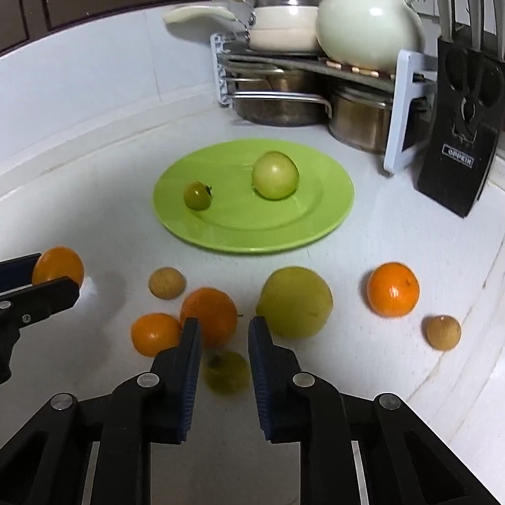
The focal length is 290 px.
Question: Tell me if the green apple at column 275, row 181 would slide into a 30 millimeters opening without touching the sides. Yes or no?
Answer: No

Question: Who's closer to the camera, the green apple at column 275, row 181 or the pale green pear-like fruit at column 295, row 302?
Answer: The pale green pear-like fruit

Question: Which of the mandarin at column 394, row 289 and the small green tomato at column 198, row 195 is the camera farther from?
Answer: The small green tomato

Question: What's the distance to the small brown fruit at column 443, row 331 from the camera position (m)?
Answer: 0.153 meters

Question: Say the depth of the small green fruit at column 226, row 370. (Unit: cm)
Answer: 16.2 centimeters

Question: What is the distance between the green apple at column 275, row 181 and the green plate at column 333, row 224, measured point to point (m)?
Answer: 0.074 meters

